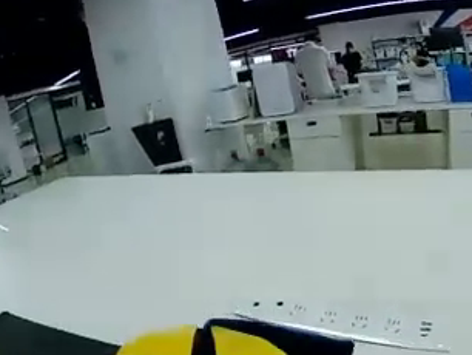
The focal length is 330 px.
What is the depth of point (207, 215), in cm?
80.6
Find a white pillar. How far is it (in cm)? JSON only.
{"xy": [153, 19], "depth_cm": 259.3}
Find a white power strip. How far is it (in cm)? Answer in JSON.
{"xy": [372, 324], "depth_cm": 32.1}
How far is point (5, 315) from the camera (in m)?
0.49
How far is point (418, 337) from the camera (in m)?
0.27
